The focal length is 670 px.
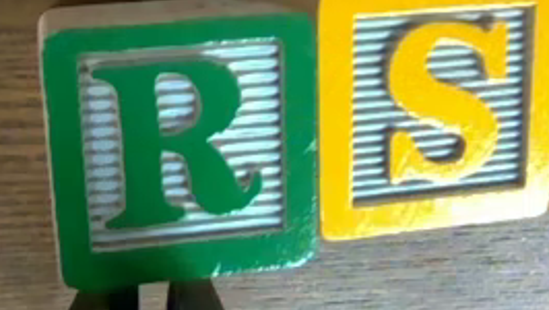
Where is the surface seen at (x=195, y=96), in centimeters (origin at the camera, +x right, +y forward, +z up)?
(-0.9, 7.4, 0.6)

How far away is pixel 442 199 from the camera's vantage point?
3.43 inches

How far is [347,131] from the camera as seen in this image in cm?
8.1

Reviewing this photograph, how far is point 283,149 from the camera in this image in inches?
3.09

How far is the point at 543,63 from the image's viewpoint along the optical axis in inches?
3.41

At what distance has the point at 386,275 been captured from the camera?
0.13 meters

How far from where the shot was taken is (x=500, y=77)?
85mm

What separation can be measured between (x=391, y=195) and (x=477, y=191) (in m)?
0.01

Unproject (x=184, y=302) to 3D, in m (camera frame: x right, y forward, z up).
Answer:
(-0.011, 0.084, -0.018)

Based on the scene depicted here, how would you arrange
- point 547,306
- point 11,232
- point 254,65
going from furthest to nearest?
point 547,306
point 11,232
point 254,65

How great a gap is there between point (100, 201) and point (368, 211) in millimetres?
32

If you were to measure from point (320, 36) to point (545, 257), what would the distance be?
3.10 inches

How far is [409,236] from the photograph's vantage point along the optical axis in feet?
0.41

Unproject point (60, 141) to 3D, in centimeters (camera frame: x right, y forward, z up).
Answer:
(-2.3, 7.0, 0.1)

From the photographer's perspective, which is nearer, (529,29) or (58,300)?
(529,29)

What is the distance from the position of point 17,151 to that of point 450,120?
0.06m

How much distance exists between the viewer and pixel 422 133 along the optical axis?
0.275ft

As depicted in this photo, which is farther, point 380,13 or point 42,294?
point 42,294

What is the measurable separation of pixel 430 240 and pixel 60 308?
6.4 centimetres

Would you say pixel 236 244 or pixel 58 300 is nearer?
pixel 236 244

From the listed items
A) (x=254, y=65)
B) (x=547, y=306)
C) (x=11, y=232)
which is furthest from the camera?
(x=547, y=306)

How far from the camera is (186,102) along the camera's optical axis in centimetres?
7.4
